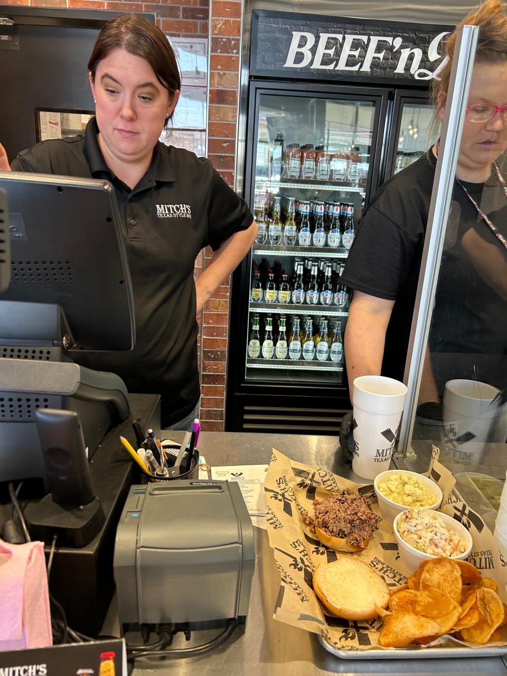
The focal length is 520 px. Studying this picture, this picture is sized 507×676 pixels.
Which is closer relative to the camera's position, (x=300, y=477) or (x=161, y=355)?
(x=300, y=477)

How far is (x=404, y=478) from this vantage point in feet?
3.46

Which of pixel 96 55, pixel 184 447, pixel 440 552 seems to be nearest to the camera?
pixel 440 552

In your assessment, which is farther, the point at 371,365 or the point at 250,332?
the point at 250,332

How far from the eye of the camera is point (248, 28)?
2.52 m

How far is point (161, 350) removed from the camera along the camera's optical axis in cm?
166

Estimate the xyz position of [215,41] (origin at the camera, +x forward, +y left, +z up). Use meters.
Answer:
(2.51, 0.18, 1.43)

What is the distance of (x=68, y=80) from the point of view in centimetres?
303

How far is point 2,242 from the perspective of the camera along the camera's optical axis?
619mm

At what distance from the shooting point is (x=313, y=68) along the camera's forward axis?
8.30 feet

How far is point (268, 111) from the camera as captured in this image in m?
2.91

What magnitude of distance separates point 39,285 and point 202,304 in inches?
46.4

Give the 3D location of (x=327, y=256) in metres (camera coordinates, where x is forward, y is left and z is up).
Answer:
(3.05, -0.43, 0.47)

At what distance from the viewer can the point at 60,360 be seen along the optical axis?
84 centimetres

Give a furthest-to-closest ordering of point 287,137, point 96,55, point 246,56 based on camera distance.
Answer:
point 287,137
point 246,56
point 96,55

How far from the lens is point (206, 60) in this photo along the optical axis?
286cm

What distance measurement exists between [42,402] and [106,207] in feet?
0.99

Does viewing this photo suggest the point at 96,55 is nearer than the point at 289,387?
Yes

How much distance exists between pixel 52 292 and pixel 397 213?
1.05 metres

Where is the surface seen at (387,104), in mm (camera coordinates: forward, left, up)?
(2623, -675, 1171)

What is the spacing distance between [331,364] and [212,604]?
8.26 ft

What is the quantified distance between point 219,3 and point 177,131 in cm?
69

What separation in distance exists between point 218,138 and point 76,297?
205cm
